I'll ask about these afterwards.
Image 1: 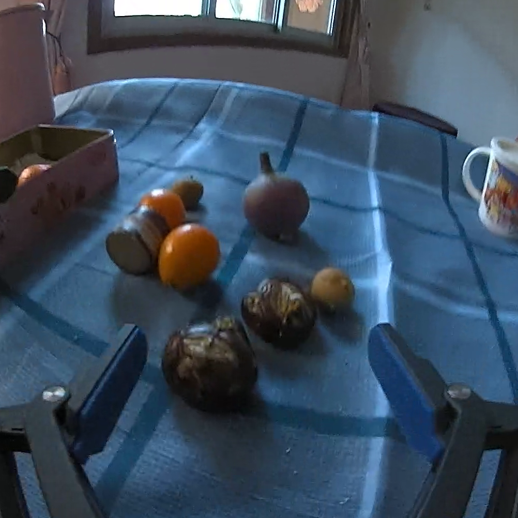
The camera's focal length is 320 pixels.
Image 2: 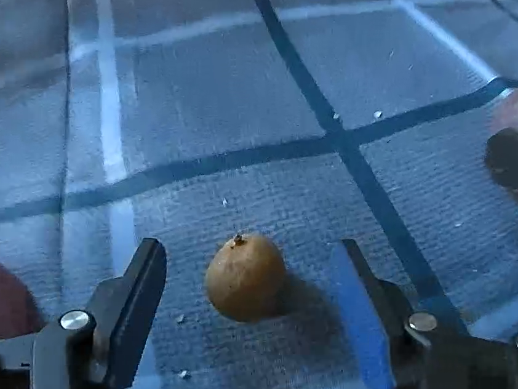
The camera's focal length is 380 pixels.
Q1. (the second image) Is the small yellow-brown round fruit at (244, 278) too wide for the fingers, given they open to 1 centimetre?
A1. yes

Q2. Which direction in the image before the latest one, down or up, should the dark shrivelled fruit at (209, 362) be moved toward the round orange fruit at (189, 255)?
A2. up

